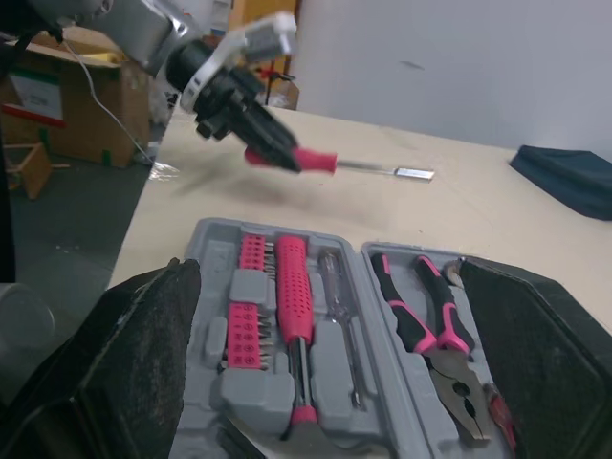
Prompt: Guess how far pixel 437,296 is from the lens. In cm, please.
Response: 27.1 centimeters

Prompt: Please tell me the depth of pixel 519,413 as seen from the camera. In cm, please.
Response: 7.3 centimeters

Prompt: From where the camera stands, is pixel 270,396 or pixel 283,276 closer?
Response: pixel 270,396

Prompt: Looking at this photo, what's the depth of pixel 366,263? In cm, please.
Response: 28.7 centimeters

